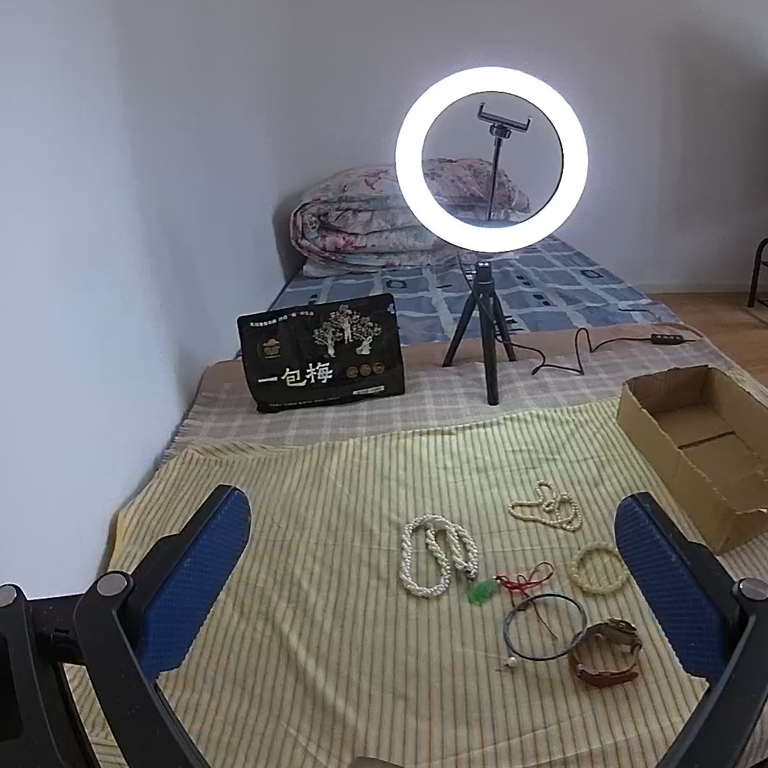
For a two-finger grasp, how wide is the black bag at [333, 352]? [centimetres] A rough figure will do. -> 14 centimetres
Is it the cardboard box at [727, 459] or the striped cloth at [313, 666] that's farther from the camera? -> The cardboard box
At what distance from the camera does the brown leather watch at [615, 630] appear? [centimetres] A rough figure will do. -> 28 centimetres
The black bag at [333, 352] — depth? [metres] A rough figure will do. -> 0.62 metres
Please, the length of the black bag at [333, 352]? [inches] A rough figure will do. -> 9 inches
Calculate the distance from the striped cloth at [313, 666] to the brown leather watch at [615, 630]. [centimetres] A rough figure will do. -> 24 centimetres
